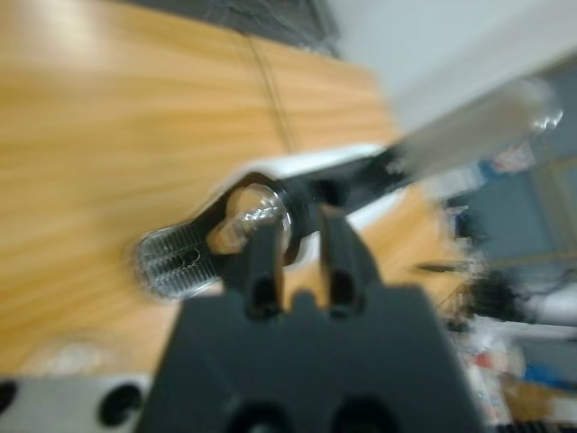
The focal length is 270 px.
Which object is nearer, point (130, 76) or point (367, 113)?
point (130, 76)

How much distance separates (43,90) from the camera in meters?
0.28

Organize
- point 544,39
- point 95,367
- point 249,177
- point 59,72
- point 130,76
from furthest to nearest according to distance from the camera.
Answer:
1. point 544,39
2. point 130,76
3. point 59,72
4. point 95,367
5. point 249,177

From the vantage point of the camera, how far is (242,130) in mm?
451

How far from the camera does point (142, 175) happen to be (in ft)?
1.09

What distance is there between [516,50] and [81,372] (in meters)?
2.01

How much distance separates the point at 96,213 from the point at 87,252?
0.04 metres

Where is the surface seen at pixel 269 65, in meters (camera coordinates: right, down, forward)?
(-0.051, -0.337, 0.535)

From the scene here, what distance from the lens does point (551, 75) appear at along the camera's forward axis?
1.39 metres

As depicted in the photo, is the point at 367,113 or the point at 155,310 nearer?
the point at 155,310

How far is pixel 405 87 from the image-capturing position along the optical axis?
1.71 metres

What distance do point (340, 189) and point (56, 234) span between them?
284 millimetres

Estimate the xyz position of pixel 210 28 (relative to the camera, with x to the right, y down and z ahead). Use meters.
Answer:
(-0.145, -0.354, 0.458)

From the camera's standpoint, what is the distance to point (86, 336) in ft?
0.86

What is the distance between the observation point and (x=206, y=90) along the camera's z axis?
0.42 metres

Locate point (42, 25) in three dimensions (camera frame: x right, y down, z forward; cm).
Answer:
(-29.0, -23.9, 29.0)

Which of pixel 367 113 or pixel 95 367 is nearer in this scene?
pixel 95 367

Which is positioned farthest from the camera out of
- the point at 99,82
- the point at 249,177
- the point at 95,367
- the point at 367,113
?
the point at 367,113

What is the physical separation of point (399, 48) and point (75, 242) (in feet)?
6.44

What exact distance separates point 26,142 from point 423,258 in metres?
0.82

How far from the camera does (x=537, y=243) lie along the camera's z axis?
1.71 meters

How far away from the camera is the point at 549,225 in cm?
163.8

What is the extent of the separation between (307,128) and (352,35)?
5.423 ft
